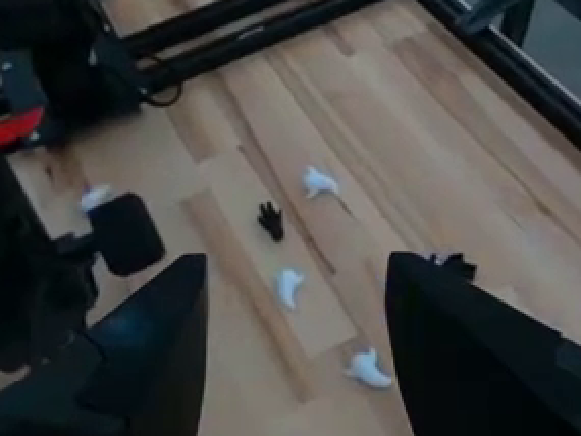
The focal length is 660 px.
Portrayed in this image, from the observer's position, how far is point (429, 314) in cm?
9.0

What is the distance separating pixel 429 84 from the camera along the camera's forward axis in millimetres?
636

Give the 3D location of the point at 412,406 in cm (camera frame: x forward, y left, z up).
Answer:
(9.8, -1.7, -2.6)

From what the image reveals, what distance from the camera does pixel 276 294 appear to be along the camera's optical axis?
0.52 meters

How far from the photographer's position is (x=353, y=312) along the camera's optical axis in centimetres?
50.7

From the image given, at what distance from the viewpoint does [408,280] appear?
9.6 cm

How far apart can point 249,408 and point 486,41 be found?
1.357 ft

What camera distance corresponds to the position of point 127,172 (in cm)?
58.8

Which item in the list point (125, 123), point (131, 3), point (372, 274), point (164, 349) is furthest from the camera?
point (131, 3)

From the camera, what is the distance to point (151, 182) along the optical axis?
0.58m

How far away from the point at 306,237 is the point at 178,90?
0.21 meters

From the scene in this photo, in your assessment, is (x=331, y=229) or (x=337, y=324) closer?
(x=337, y=324)

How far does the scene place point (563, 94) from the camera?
608 mm

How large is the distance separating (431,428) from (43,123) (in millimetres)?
584

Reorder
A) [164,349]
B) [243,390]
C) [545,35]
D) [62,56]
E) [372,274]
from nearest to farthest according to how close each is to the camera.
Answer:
[164,349]
[243,390]
[372,274]
[62,56]
[545,35]

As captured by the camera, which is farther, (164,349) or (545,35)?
(545,35)

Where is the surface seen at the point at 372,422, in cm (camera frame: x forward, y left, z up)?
(46.2, -5.3, -13.6)

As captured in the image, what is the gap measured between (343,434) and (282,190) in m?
0.21

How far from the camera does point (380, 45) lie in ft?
2.19

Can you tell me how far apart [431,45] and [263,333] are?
13.55 inches

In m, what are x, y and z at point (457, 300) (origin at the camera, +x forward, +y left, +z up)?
(0.088, -0.021, -0.010)

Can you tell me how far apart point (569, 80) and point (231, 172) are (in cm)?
149.4
